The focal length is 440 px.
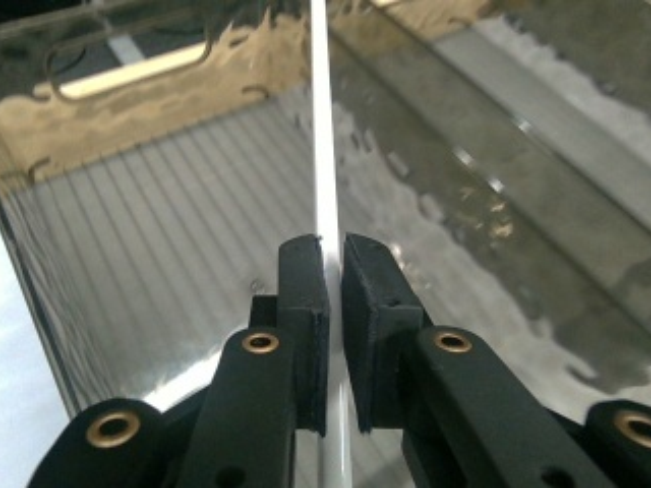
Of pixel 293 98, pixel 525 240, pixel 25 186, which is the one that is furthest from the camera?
pixel 293 98

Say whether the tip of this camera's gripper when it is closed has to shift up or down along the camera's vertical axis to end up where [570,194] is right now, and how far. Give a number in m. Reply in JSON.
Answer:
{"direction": "up", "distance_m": 0.027}

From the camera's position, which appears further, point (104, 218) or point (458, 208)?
point (104, 218)

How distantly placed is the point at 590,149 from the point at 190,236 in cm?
26.0

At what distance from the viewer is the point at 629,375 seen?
0.605ft

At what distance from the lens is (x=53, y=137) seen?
0.728ft

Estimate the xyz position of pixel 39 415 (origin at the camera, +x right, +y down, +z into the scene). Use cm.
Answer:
(-11.5, 6.9, 16.7)

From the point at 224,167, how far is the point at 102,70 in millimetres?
79

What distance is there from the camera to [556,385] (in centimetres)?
19.7

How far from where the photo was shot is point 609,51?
0.296m

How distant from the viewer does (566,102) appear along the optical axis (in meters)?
0.321

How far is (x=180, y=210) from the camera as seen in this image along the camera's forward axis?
0.746 ft

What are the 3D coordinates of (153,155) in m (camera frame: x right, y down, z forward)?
(-0.098, -0.050, 0.244)

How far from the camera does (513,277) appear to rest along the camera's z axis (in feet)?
0.589

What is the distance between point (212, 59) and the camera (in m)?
0.249

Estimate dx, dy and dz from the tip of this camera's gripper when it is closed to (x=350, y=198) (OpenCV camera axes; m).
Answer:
(0.013, -0.033, 0.131)

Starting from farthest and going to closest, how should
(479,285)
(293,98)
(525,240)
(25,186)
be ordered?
(293,98), (25,186), (479,285), (525,240)

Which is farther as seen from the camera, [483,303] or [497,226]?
[483,303]

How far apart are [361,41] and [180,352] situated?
18.3 centimetres

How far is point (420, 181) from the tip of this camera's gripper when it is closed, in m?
0.101

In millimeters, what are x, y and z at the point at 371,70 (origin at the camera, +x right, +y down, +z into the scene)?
(20, -76, 196)

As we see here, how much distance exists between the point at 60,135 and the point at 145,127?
4.5cm

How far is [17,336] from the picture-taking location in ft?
0.594

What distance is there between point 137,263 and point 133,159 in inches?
2.67

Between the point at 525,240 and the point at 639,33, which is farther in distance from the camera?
the point at 639,33

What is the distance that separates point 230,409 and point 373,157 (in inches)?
7.11

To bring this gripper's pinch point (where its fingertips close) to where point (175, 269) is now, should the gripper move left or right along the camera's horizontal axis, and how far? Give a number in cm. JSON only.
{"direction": "left", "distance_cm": 7.3}
